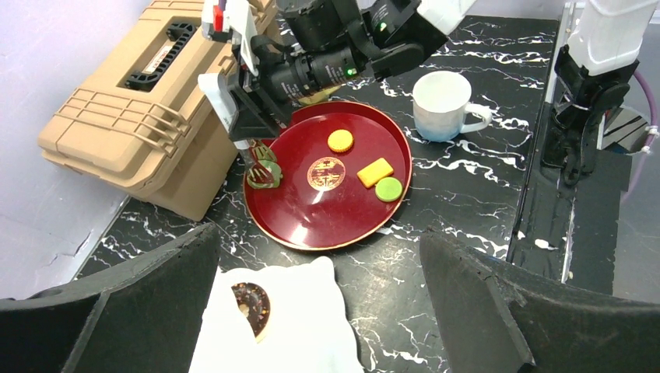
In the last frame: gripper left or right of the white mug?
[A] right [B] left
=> B
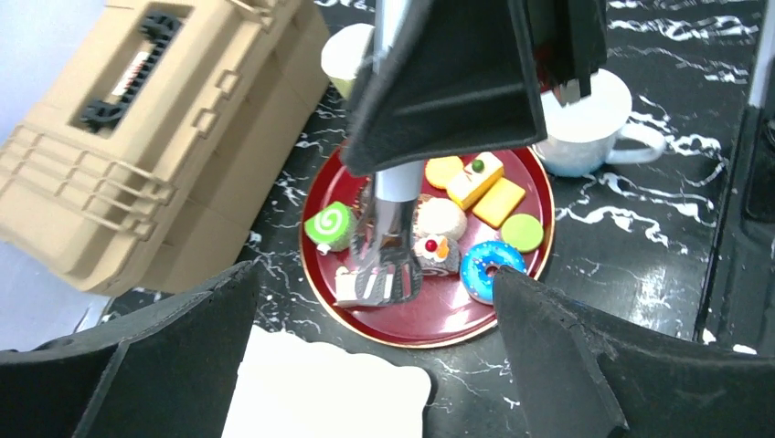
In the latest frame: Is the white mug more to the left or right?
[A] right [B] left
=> A
